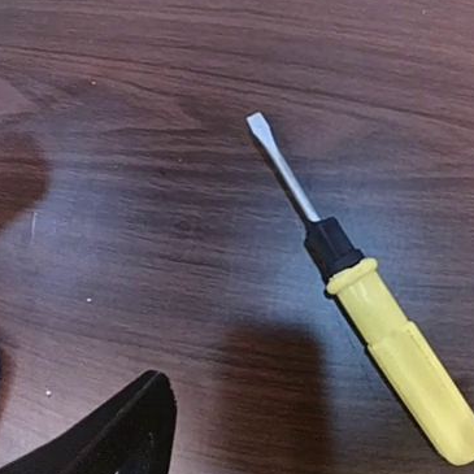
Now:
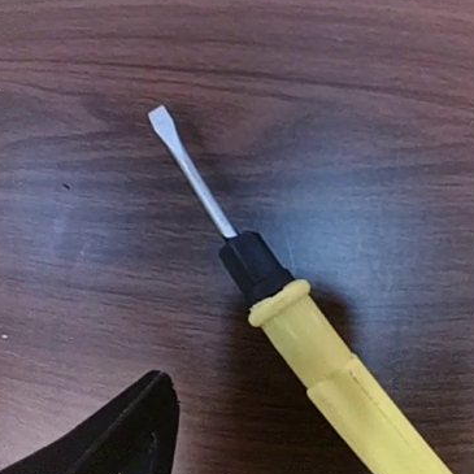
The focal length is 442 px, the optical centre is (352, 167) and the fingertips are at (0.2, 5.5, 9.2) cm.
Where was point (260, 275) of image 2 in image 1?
[341, 252]
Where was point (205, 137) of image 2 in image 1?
[291, 141]
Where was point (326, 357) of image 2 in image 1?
[389, 318]
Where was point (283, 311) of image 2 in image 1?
[359, 279]
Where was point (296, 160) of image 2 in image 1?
[365, 166]
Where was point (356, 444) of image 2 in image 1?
[407, 392]
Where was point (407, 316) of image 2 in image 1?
[446, 295]
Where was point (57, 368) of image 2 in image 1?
[140, 328]
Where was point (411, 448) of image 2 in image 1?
[448, 394]
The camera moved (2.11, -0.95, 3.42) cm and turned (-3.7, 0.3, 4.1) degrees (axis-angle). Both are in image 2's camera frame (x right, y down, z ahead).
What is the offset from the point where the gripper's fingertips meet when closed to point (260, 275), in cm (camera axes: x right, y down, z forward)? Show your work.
In image 1: (341, 252)
Lens distortion: small
Corrected for the turn = (341, 252) rotated by (3.7, -0.3, -4.1) degrees = (344, 223)
Disparity in x = 344 − 260 = 84 px
Pixels from centre = 344 − 352 = -8 px
Depth = (focal length × move right − pixels from centre × move ahead) / disparity = (442 × 2.11 − (-8) × 3.42) / 84 = (932.62 − (-27.36)) / 84 = 959.98 / 84 = 11.4 cm
Right of the camera ≈ -2.5 cm
Down from the camera ≈ 2.9 cm
Offset = (right, down, depth) − fingertips = (-2.5, 2.9, 11.4) − (0.2, 5.5, 9.2) = (-2.7, -2.6, 2.2) cm
Between the fingers? no
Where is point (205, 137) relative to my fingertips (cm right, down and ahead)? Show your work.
In image 1: (291, 141)
Lens distortion: small
Corrected for the turn = (291, 141) rotated by (3.7, -0.3, -4.1) degrees = (286, 117)
Disparity in x = 286 − 205 = 81 px
Pixels from centre = 286 − 352 = -66 px
Depth = (focal length × move right − pixels from centre × move ahead) / disparity = (442 × 2.11 − (-66) × 3.42) / 81 = (932.62 − (-225.72)) / 81 = 1158.34 / 81 = 14.3 cm
Right of the camera = (x − centre x) × depth / focal length = (205 − 352) × 14.3 / 442 = -4.8 cm
Down from the camera = (y − centre y) × depth / focal length = (137 − 167) × 14.3 / 442 = -1.0 cm
Offset = (right, down, depth) − fingertips = (-4.8, -1.0, 14.3) − (0.2, 5.5, 9.2) = (-5.0, -6.5, 5.1) cm
Between the fingers? no
